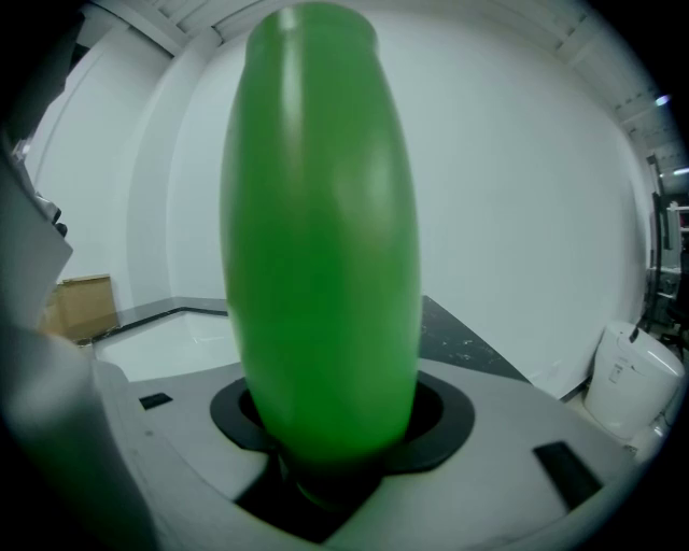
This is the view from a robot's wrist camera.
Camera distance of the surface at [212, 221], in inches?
18.8
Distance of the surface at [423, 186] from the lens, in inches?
14.6
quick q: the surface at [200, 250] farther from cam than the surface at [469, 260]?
yes
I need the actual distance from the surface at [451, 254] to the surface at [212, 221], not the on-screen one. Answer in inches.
30.3
